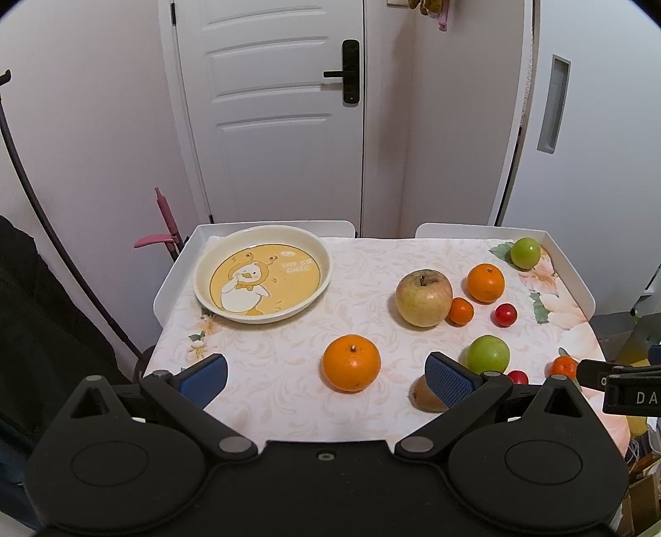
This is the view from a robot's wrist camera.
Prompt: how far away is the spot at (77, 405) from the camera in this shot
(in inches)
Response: ~2.5 inches

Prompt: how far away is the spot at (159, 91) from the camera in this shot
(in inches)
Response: ~36.1 inches

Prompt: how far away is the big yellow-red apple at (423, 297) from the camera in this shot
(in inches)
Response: ~13.3 inches

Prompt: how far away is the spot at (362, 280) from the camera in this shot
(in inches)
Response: ~17.3 inches

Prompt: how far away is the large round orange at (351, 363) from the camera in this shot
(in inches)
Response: ~11.5 inches

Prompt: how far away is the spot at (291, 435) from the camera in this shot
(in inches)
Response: ~11.0 inches

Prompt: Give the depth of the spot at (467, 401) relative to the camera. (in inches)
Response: ~3.0 inches

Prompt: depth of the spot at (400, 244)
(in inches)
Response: ~19.5 inches

